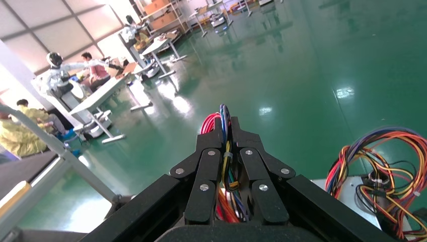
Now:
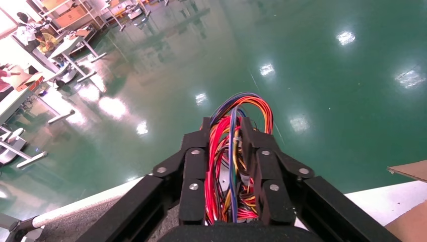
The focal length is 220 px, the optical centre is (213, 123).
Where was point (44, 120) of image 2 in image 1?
[127, 107]
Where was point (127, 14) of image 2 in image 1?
[211, 22]
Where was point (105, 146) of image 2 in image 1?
[173, 140]
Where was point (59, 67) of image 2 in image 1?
[146, 63]
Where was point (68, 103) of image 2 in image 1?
[147, 96]
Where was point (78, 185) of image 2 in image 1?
[145, 170]
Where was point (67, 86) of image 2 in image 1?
[149, 80]
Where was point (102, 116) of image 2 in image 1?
[173, 113]
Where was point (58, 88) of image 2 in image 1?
[142, 81]
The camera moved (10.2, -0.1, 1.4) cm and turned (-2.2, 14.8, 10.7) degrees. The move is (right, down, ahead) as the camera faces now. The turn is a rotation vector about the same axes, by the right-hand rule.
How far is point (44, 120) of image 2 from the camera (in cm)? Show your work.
Same point in image 1: (127, 107)
Lens distortion: small
With the camera's turn undone = (127, 107) rotated by (2.2, -14.8, -10.7) degrees = (50, 120)
Parallax in x = 50 - 44 = 6 px, too small to triangulate
Estimated depth ≈ 374.7 cm
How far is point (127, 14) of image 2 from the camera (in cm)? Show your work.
Same point in image 1: (211, 22)
Lens distortion: small
With the camera's turn undone = (211, 22) rotated by (2.2, -14.8, -10.7) degrees = (131, 14)
Parallax in x = 131 - 127 = 4 px, too small to triangulate
Estimated depth ≈ 627.2 cm
